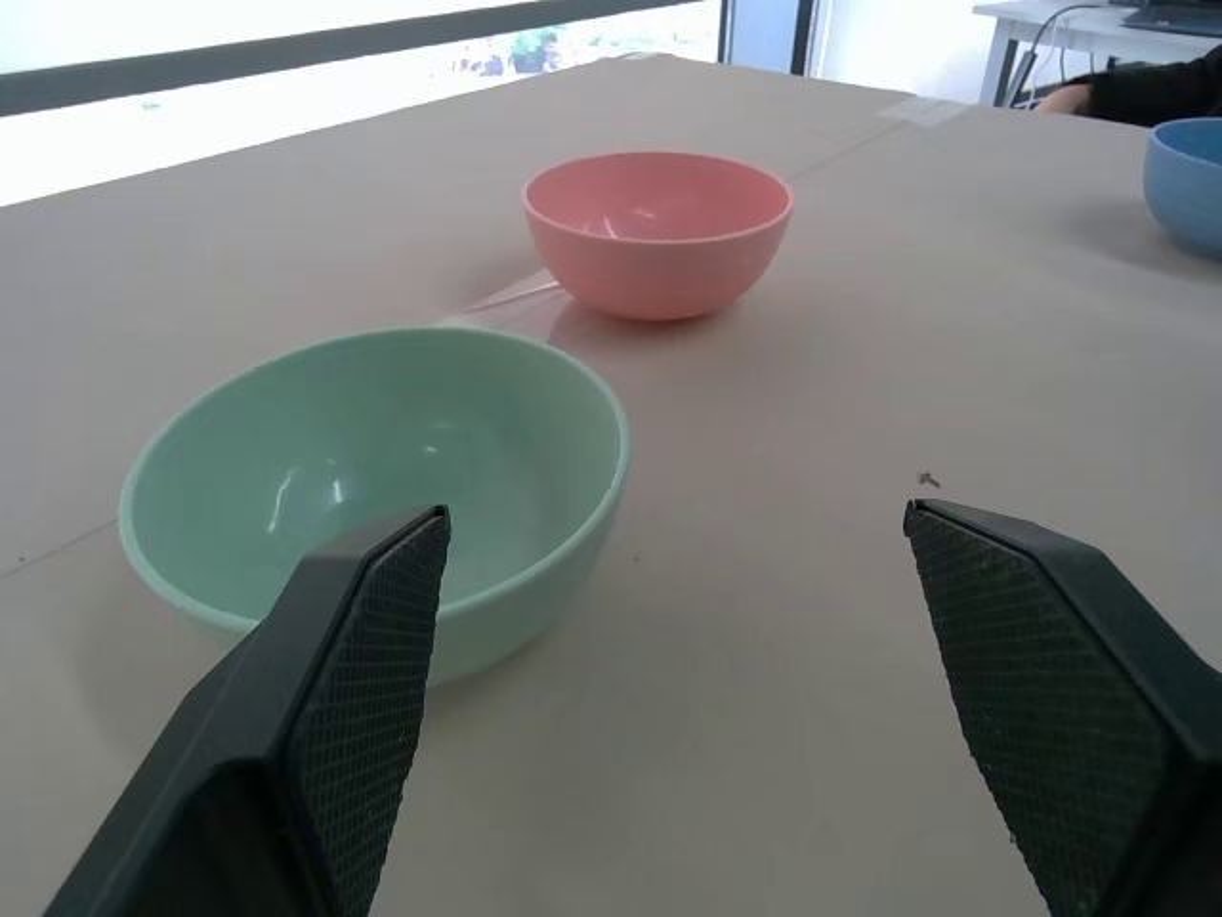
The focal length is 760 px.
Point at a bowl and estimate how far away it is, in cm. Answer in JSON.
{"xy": [707, 218], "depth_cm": 41.6}
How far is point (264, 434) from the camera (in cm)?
25.4
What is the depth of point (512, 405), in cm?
25.6
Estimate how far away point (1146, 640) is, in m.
0.065
